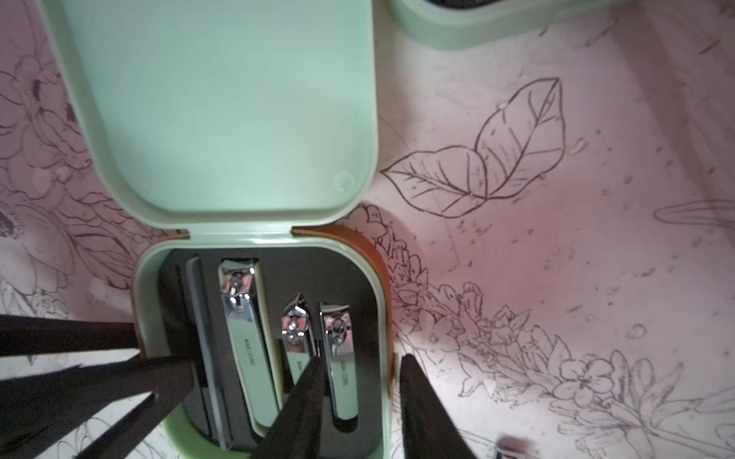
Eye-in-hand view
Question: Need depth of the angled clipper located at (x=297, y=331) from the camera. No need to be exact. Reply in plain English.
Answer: I'd estimate 10 centimeters.

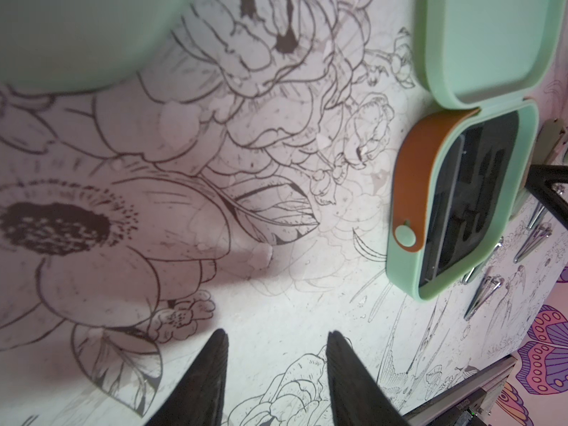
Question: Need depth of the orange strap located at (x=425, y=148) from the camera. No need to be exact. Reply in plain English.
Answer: I'd estimate 11 centimeters.

